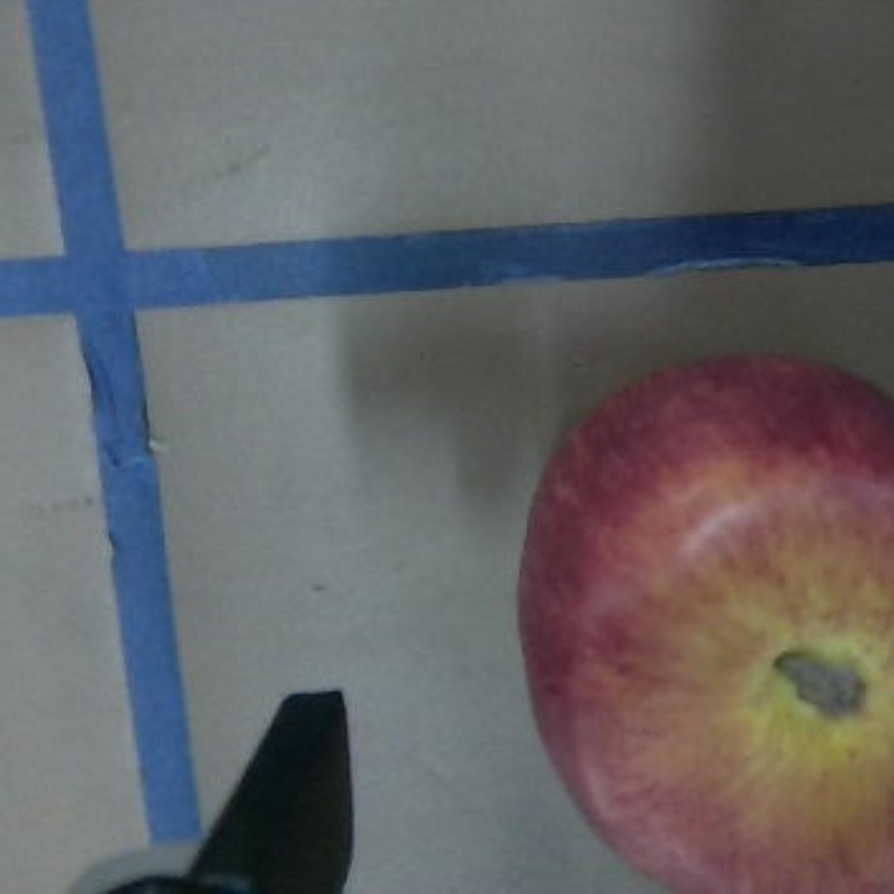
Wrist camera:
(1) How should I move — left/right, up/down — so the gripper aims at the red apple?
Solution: 0.3 inches to the right / 0.6 inches up.
